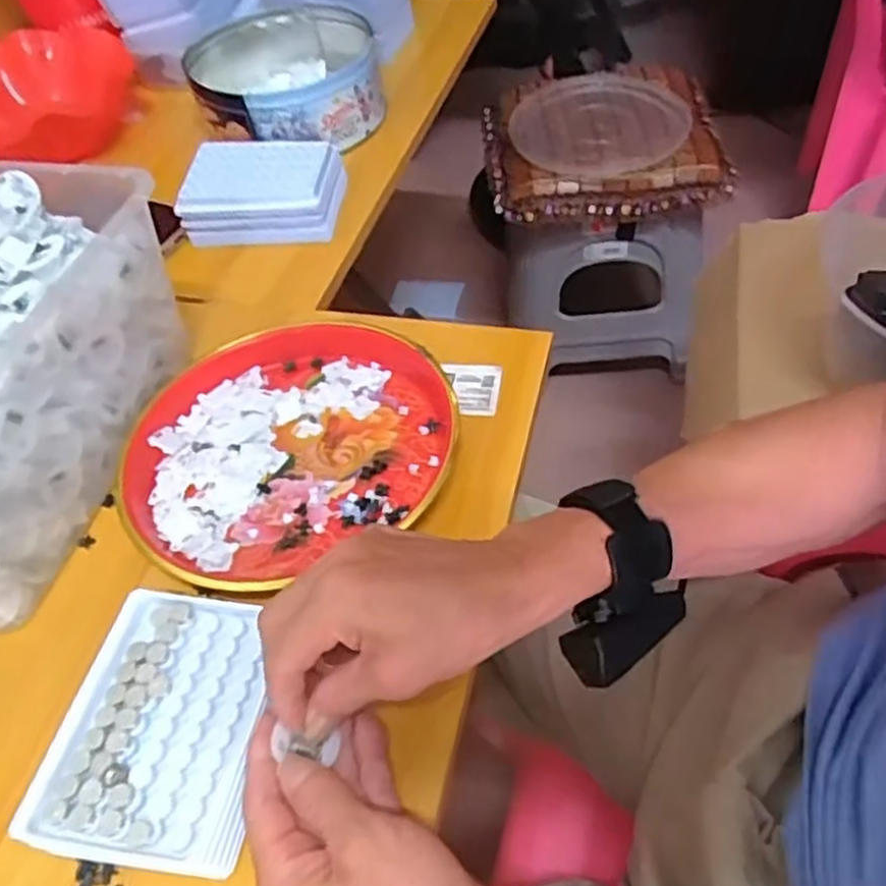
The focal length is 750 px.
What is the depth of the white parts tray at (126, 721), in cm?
39.8
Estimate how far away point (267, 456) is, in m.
0.500
